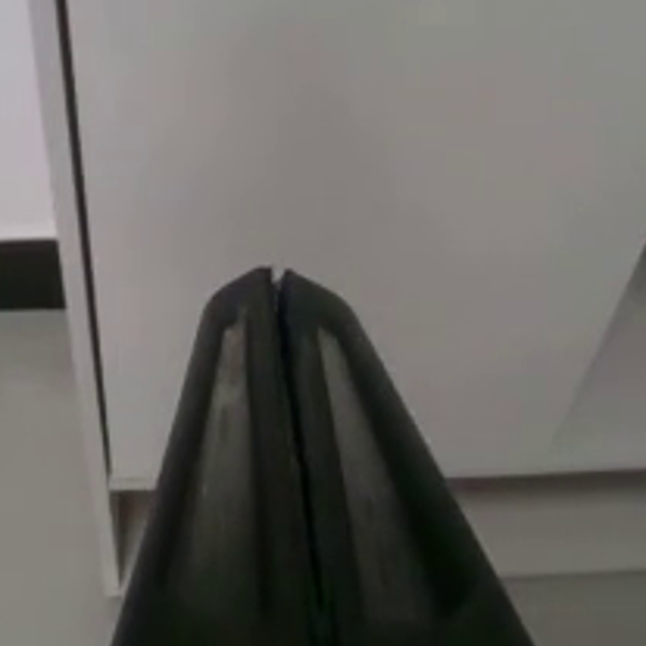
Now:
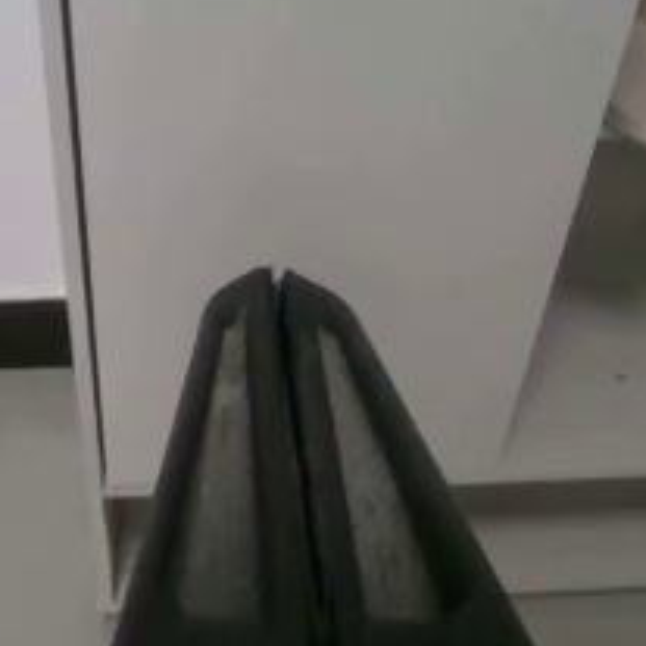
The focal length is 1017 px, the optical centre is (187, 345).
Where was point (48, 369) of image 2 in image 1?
[47, 312]
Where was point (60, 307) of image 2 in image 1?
[60, 247]
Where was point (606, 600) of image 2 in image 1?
out of view
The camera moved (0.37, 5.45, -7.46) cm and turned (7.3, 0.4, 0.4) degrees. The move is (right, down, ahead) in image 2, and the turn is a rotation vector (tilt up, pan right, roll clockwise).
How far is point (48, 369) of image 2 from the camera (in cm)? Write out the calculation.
Same point in image 1: (47, 312)
Lens distortion: small
Without the rotation = (47, 312) rotated by (-7.3, -0.4, -0.4) degrees = (39, 443)
Disparity in y = 443 − 369 = 74 px
Pixels from centre = 443 − 345 = 98 px
Depth = (focal length × move down − pixels from centre × move ahead) / disparity = (1017 × 5.45 − 98 × (-7.46)) / 74 = (5542.65 − (-731.08)) / 74 = 6273.73 / 74 = 84.8 cm
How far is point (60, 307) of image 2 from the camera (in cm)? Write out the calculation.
Same point in image 1: (60, 247)
Lens distortion: small
Without the rotation = (60, 247) rotated by (-7.3, -0.4, -0.4) degrees = (53, 378)
Disparity in y = 378 − 307 = 71 px
Pixels from centre = 378 − 345 = 33 px
Depth = (focal length × move down − pixels from centre × move ahead) / disparity = (1017 × 5.45 − 33 × (-7.46)) / 71 = (5542.65 − (-246.18)) / 71 = 5788.83 / 71 = 81.5 cm
